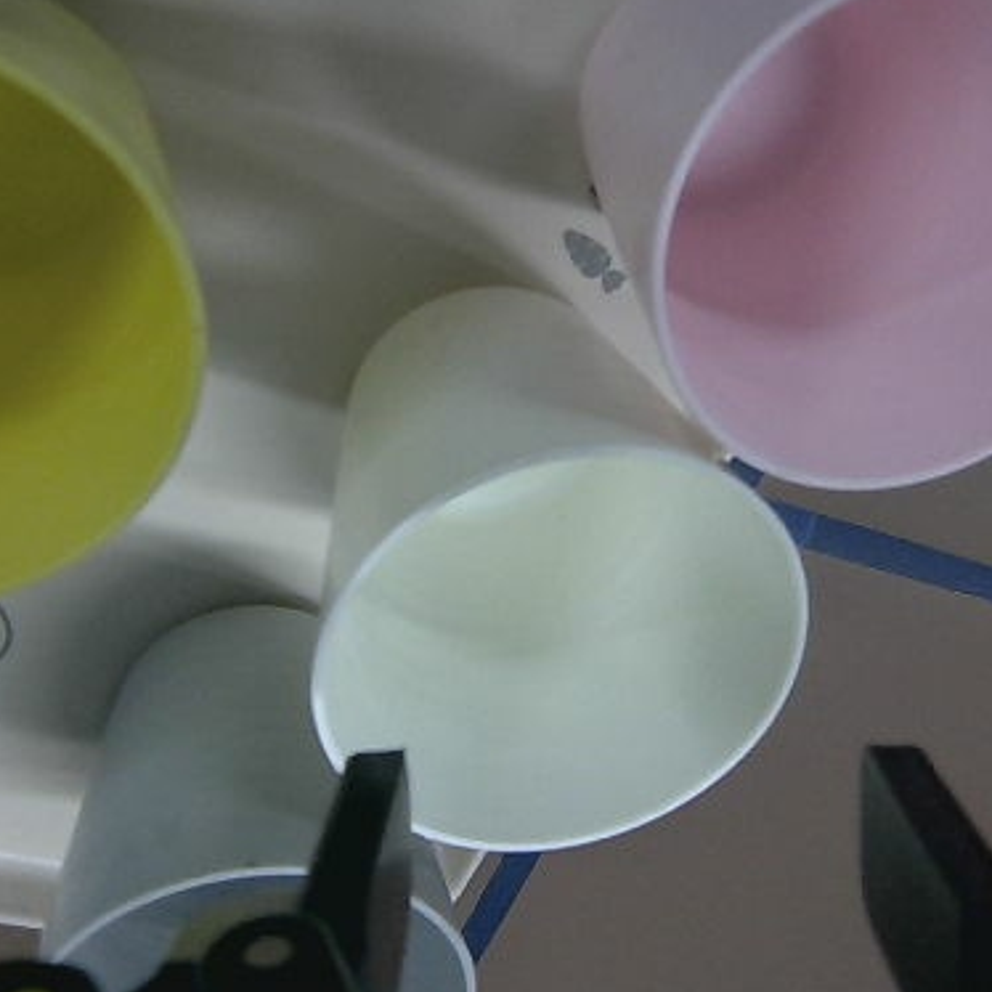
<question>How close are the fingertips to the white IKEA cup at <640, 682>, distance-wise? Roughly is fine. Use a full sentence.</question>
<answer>The Euclidean distance from the gripper fingertips to the white IKEA cup at <640, 682> is 6 centimeters.</answer>
